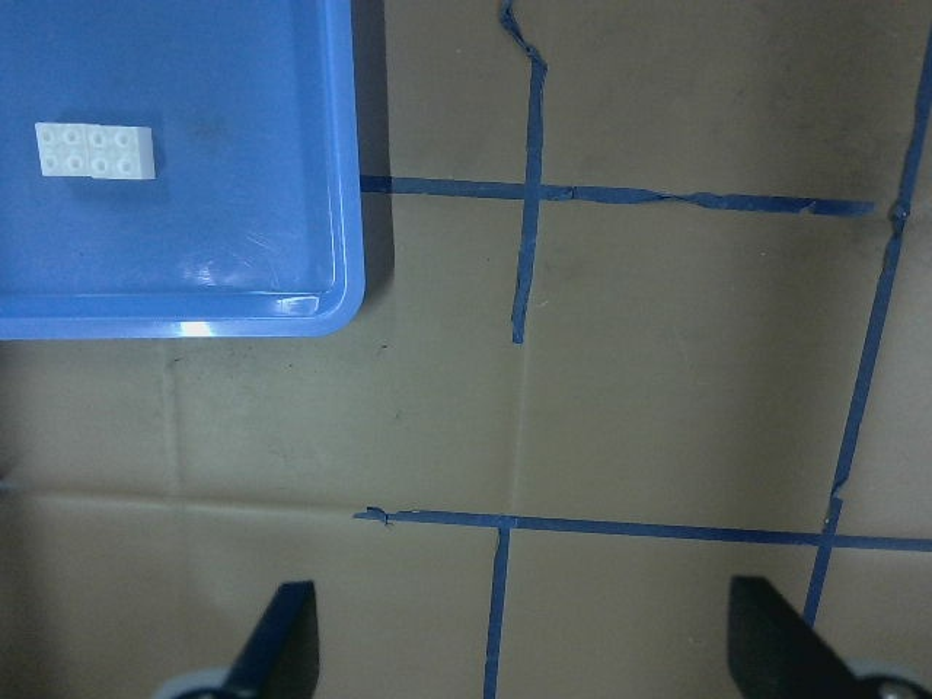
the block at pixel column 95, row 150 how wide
3.3 centimeters
